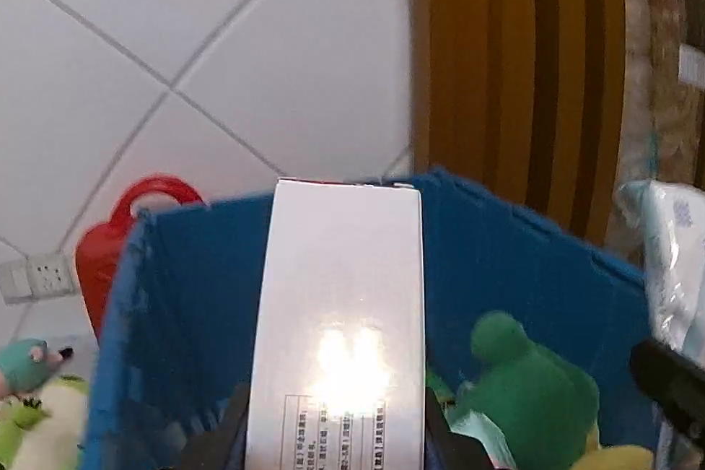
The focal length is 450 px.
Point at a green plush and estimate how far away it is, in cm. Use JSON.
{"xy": [534, 395], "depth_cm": 23.6}
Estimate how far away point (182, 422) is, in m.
0.32
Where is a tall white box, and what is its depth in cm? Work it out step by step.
Location: (339, 432)
Endpoints: (246, 434), (423, 443)
Apparent span = √((423 - 246)² + (443 - 434)²) = 177 px
Physical span ≈ 4.0 cm
Depth = focal length · physical span / apparent span = 450 · 4.0 / 177 = 10.2 cm
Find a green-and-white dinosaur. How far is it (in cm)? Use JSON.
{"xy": [36, 446], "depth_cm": 39.9}
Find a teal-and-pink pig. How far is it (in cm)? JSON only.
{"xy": [7, 374], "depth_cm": 56.5}
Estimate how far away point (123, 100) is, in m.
0.65
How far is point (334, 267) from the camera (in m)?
0.11
